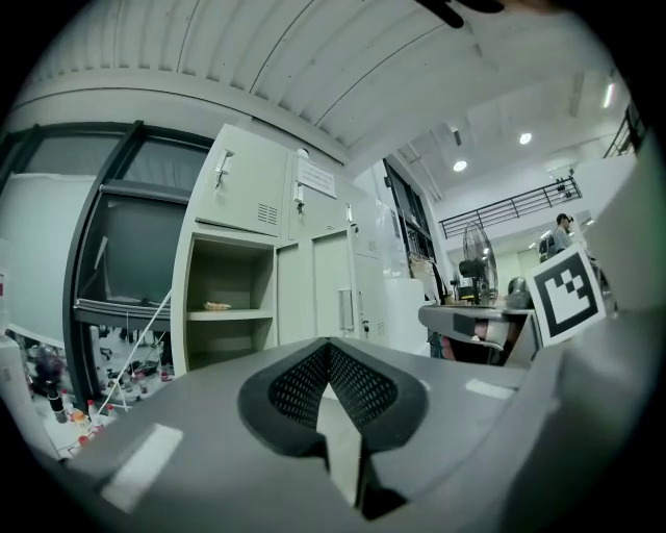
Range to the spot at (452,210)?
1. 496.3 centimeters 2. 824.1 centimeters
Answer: 1
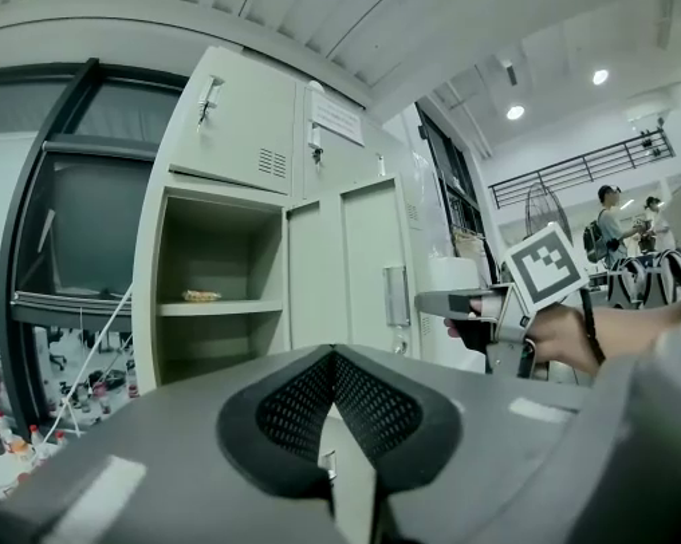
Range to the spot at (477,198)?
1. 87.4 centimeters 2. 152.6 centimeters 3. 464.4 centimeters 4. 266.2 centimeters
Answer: 3
